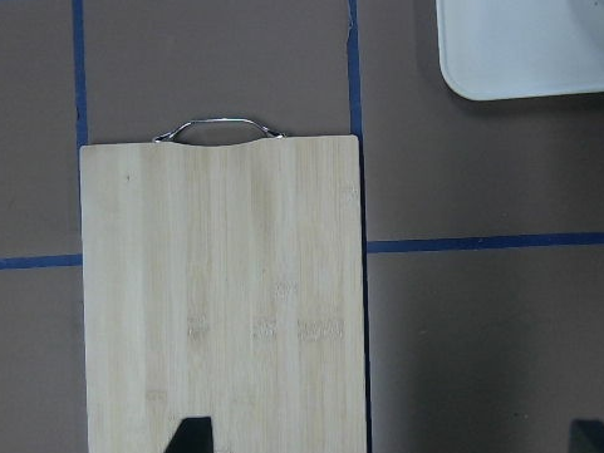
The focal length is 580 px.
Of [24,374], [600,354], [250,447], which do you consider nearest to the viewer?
[600,354]

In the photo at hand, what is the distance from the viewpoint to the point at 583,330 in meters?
0.468

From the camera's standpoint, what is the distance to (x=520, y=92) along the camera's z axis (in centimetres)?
47.2

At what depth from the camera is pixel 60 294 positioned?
20.98 inches

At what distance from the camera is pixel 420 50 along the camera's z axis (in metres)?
0.490

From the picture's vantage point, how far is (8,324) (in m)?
0.540

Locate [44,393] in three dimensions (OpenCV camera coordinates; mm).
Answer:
(-233, 152, 535)

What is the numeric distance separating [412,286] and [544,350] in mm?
121

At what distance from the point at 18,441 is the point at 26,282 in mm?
145

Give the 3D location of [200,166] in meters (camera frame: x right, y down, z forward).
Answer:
(-0.088, -0.052, 0.513)

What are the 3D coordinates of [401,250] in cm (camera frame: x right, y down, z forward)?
(8.5, 2.0, 49.2)

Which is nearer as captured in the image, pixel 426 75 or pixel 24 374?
pixel 426 75

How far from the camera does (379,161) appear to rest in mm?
494

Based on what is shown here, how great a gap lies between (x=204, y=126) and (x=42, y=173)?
15.4cm

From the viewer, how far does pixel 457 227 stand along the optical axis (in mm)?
484

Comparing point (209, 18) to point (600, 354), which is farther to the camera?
point (209, 18)

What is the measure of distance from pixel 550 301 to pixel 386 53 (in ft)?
0.822

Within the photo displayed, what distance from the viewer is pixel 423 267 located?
0.489 m

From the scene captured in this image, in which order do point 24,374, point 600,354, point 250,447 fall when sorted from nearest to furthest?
point 600,354 < point 250,447 < point 24,374

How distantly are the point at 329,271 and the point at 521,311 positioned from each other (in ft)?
0.541

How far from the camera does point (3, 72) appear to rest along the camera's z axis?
1.774 feet

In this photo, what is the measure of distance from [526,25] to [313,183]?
0.722 feet
